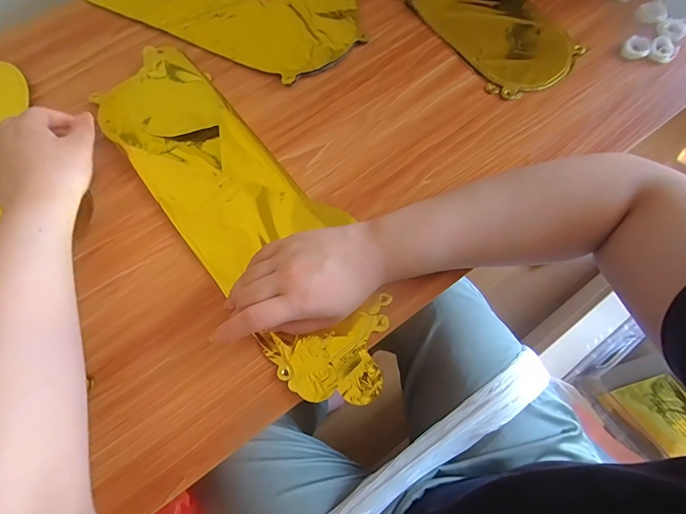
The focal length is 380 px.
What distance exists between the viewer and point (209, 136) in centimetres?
42.2

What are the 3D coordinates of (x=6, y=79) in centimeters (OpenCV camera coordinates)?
(-37.5, -19.8, 43.5)

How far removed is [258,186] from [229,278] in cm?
9.8

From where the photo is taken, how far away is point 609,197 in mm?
305

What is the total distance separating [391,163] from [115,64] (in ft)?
1.121

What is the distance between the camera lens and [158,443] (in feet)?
1.069

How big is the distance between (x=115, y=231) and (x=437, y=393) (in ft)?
1.517

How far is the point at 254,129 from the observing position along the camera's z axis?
16.38 inches

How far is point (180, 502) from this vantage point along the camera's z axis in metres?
0.484

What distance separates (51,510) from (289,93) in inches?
15.97

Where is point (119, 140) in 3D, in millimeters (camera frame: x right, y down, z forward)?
(-239, -124, 414)

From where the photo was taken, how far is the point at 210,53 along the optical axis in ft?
1.480

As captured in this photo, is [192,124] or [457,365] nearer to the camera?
[192,124]

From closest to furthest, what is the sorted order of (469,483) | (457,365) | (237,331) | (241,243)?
1. (237,331)
2. (241,243)
3. (469,483)
4. (457,365)

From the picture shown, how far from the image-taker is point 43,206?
1.013 feet

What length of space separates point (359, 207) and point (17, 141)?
0.306 m

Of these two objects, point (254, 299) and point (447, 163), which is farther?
point (447, 163)

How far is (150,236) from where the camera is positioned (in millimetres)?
386

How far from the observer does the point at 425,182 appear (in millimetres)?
401

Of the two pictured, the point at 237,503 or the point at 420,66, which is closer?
the point at 420,66

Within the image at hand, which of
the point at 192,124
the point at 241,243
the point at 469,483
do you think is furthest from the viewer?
the point at 469,483

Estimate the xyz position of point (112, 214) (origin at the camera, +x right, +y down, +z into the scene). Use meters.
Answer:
(-0.234, -0.043, 0.395)

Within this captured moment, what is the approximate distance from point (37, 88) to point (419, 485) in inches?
25.74
